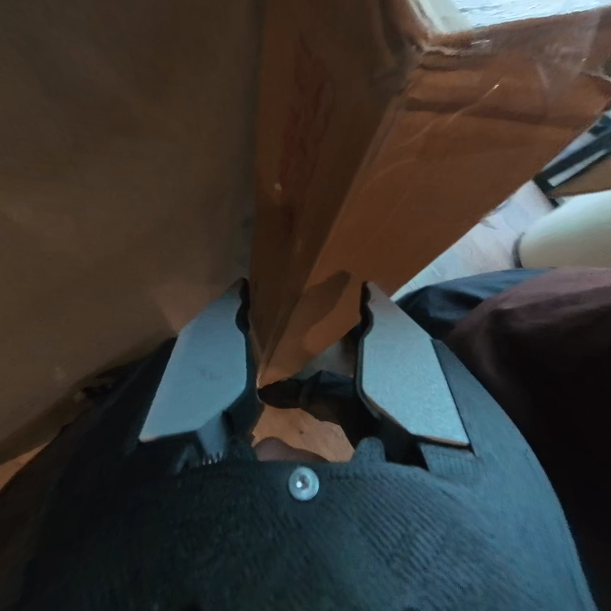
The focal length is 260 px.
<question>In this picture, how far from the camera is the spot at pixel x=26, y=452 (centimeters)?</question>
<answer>52.2 centimeters.</answer>
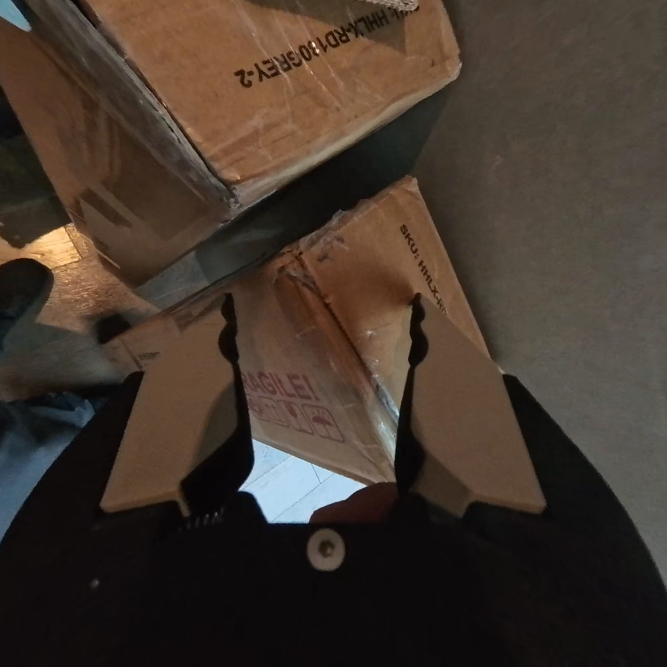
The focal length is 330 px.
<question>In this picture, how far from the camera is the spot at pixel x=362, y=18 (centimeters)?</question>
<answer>12.1 centimeters.</answer>
